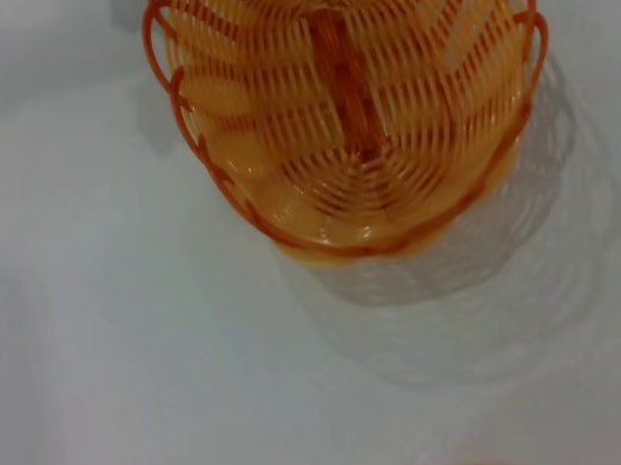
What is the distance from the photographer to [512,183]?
0.906ft

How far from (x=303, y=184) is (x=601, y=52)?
0.143m

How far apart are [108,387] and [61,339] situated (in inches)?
1.17

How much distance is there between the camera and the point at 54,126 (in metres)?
0.331

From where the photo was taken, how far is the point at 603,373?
0.238 metres

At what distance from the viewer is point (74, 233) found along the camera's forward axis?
30.3cm

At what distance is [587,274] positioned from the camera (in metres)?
0.255

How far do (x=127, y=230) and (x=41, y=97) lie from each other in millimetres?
90

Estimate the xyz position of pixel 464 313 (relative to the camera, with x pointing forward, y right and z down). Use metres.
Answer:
(0.256, 0.056, 0.029)

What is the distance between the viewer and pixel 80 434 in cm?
26.2

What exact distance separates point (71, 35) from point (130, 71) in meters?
0.041

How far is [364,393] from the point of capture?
0.820 ft

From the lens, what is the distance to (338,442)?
244 mm

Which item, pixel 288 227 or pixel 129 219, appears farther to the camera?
pixel 129 219

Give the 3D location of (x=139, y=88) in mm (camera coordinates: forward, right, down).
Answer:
(334, -79, -67)

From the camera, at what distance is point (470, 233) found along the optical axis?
269 millimetres

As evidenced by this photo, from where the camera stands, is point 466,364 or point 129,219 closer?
point 466,364

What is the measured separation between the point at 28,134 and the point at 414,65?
0.178 meters

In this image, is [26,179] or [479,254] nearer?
[479,254]

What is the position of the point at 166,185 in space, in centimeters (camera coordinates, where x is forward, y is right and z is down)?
(30.7, -6.1, -2.0)

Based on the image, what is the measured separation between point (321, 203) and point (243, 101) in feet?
0.181
